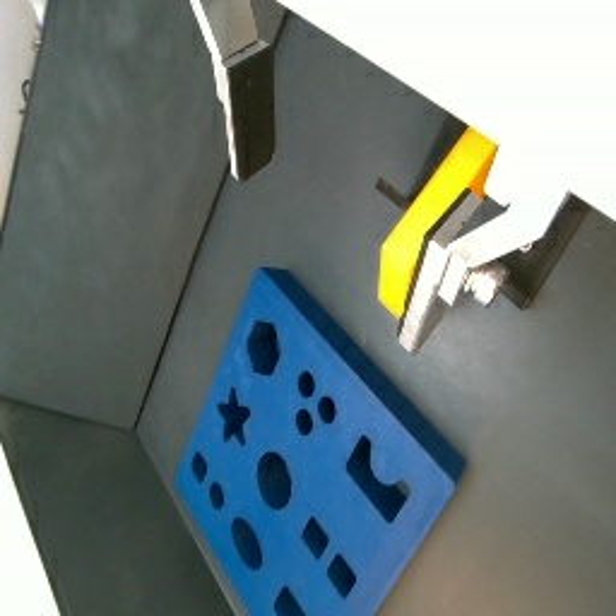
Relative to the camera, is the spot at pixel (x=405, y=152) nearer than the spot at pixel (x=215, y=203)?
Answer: Yes
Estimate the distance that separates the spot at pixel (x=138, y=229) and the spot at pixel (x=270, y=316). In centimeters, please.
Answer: Around 21.2 cm.
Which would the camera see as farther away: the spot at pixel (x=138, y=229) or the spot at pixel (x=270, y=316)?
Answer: I'd go with the spot at pixel (x=138, y=229).
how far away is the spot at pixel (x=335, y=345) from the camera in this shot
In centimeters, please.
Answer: That's 33.9 cm.
